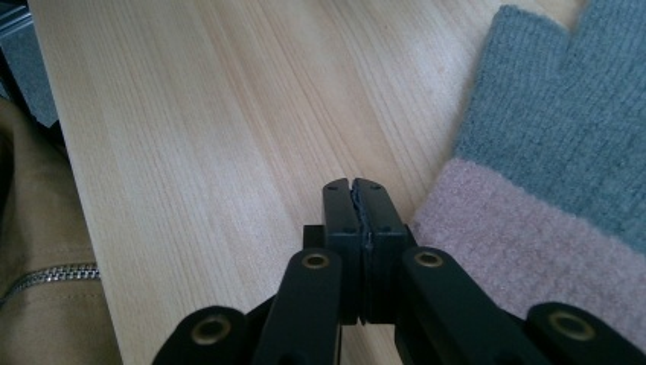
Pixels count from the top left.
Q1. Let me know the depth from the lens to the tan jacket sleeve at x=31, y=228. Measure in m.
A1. Approx. 0.154 m.

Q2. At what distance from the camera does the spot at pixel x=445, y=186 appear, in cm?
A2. Approx. 9.3 cm.

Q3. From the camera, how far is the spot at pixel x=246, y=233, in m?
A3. Approx. 0.130 m.

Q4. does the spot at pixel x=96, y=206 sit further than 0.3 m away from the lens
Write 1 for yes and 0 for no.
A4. 0

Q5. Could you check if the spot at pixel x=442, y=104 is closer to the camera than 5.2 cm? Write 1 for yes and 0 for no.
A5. 0

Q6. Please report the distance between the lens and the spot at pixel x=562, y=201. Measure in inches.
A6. Approx. 4.2 in.

